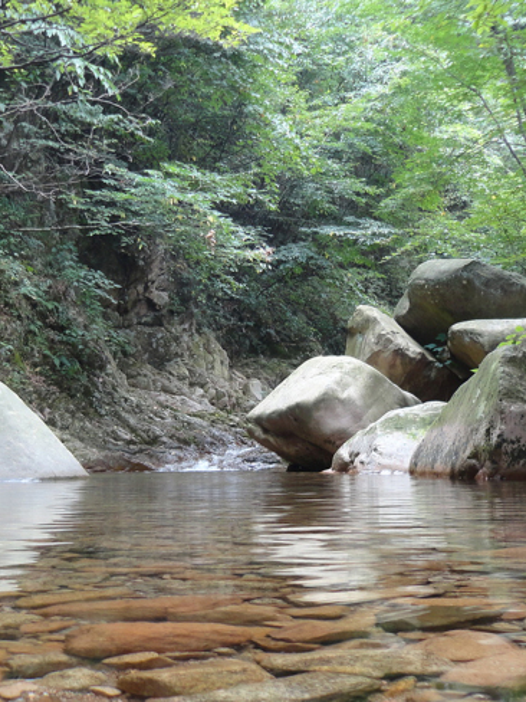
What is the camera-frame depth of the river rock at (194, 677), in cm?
91.9
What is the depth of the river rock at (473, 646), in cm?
102.5
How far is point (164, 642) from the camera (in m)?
1.112
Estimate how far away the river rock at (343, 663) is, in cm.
96.9
